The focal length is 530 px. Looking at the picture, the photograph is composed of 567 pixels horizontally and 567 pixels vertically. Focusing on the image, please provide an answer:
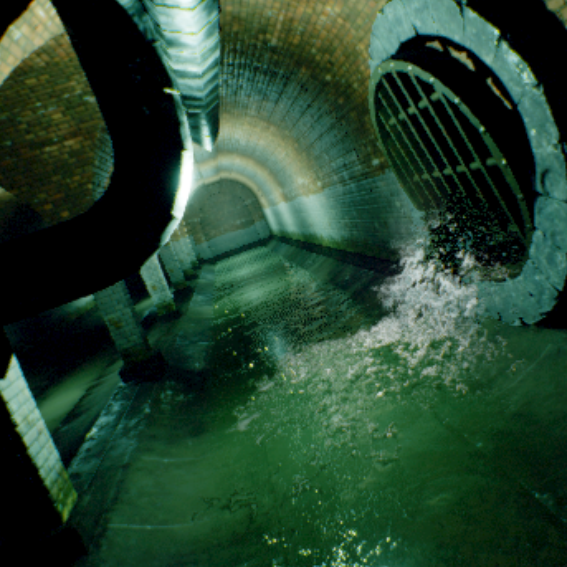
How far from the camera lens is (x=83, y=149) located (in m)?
8.02

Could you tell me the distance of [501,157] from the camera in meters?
4.05

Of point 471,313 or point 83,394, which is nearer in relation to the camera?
point 471,313

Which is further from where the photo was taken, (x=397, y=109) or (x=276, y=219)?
(x=276, y=219)

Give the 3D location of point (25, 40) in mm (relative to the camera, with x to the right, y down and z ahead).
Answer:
(-2165, -2060, 4683)

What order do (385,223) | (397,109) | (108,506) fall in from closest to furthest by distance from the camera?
(108,506) < (397,109) < (385,223)

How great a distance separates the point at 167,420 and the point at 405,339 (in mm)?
3214

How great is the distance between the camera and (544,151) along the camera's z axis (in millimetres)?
3781

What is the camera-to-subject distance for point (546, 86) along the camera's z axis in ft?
11.7

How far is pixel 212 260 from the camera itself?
33.5m

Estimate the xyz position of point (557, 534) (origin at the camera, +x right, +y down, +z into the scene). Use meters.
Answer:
(1.67, 1.53, 3.08)

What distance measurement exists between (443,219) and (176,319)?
923 cm

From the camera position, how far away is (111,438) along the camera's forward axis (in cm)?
644

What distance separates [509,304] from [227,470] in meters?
3.26

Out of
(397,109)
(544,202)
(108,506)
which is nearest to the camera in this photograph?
(544,202)

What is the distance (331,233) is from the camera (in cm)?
1445

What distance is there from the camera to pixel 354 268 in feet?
39.3

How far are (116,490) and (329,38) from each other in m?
5.66

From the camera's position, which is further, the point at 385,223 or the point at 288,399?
the point at 385,223

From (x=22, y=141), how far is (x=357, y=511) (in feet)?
21.8

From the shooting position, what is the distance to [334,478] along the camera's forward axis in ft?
15.3

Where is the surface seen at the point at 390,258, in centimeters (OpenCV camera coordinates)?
(204, -46, 978)

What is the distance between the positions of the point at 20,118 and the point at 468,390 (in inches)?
260
